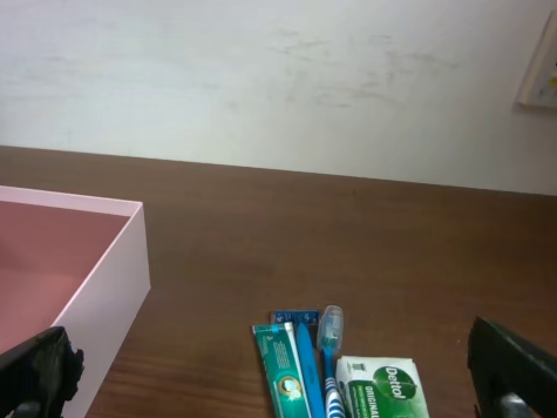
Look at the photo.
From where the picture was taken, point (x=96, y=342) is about 24cm away.
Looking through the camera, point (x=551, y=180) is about 65cm away.
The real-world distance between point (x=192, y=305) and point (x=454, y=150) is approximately 49cm.
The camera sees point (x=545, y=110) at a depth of 59cm.
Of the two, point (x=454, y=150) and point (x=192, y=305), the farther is point (x=454, y=150).
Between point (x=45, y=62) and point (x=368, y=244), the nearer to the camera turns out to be point (x=368, y=244).
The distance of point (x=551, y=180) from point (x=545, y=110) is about 12cm.
